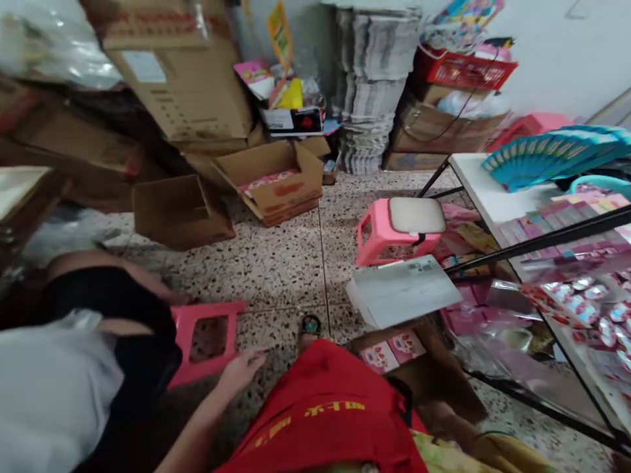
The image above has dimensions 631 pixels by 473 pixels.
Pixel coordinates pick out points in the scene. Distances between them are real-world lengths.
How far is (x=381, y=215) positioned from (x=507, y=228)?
1.490 feet

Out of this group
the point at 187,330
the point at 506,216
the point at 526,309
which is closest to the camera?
the point at 506,216

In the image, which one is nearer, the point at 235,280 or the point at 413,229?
the point at 413,229

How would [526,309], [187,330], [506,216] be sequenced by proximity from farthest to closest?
[526,309]
[187,330]
[506,216]

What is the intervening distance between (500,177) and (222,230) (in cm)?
142.6

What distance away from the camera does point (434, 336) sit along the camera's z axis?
2.601 ft

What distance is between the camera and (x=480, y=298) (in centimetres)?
91.9

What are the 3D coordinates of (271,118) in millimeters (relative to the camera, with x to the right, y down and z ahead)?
(-207, -770, 1062)

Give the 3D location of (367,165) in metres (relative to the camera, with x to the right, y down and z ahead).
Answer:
(0.384, -0.678, 1.445)

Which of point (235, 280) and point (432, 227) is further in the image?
point (235, 280)

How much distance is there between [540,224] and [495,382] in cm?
91.3

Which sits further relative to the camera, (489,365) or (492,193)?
(489,365)

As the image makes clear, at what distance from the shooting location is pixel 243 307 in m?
1.146

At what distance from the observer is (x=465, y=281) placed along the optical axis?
93.8 cm

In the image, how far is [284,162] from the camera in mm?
1216

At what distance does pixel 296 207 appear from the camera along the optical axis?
1.265 metres

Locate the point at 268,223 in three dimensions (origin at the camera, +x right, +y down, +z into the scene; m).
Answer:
(-0.276, -0.105, 1.346)

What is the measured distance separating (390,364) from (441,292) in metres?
0.571

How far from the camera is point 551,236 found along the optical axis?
440 mm

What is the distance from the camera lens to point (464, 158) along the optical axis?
75.8cm

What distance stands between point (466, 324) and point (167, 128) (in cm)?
174.1

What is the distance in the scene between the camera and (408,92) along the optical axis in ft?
3.335

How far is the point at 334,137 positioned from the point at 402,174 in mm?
609
